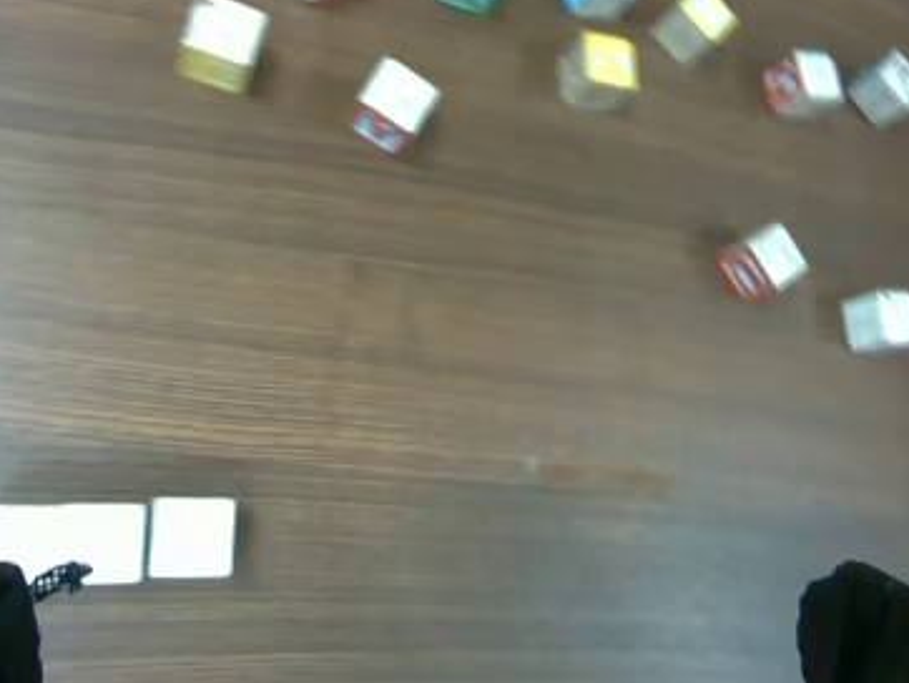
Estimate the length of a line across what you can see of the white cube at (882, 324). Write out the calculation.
Actual size ≈ 3.6 cm
Edges: (879, 290), (885, 350)
Size in pixels = √((885 − 879)² + (350 − 290)²) = 60 px
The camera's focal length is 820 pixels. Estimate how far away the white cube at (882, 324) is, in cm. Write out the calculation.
Distance = focal length × actual size ÷ size in pixels = 820 × 3.6 ÷ 60 = 49.2 cm
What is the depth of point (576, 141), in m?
0.469
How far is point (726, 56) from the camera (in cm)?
52.7
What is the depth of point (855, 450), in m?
0.488
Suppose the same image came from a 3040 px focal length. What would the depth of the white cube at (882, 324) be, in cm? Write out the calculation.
Distance = focal length × actual size ÷ size in pixels = 3040 × 3.6 ÷ 60 = 182.4 cm
